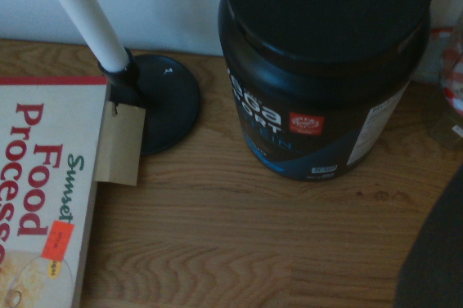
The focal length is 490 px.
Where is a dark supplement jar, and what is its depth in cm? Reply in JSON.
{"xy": [327, 47], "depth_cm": 23.0}
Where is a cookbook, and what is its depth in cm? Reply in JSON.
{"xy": [41, 194], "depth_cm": 43.0}
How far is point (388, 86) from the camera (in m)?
0.266
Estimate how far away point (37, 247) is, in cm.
41.2
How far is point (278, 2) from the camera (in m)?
0.240
